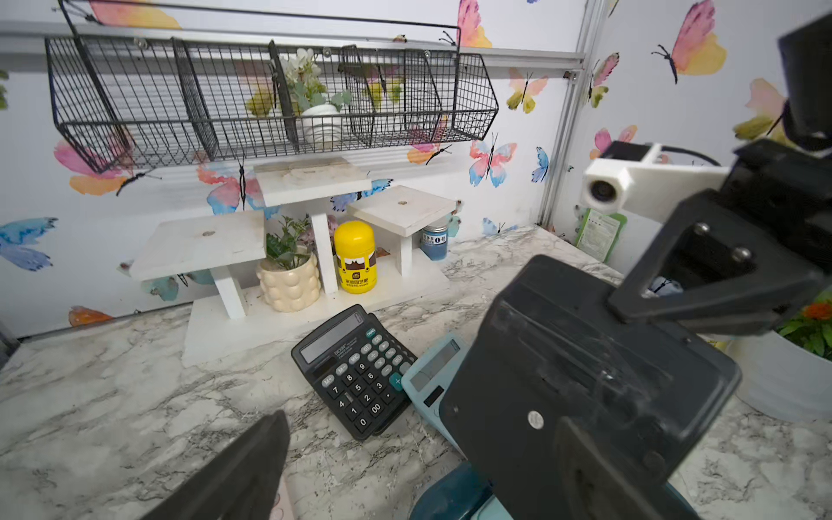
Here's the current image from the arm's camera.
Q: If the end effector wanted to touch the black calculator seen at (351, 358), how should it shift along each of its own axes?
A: 9.4 cm left; 19.9 cm down; 24.0 cm forward
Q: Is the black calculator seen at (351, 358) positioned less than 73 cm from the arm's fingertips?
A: Yes
